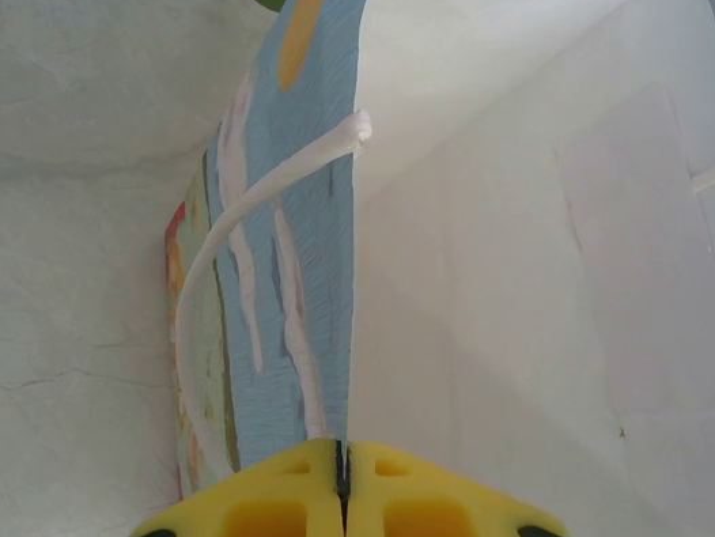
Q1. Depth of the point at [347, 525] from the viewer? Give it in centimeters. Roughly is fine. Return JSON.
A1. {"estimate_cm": 6}

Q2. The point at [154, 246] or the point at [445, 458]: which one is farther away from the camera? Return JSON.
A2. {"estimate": "point at [154, 246]"}

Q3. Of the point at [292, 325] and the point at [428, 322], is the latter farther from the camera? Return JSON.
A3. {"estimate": true}

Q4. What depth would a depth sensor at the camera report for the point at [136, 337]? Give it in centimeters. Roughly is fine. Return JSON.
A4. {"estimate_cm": 32}

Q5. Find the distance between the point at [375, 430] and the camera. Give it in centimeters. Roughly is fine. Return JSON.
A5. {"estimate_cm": 31}

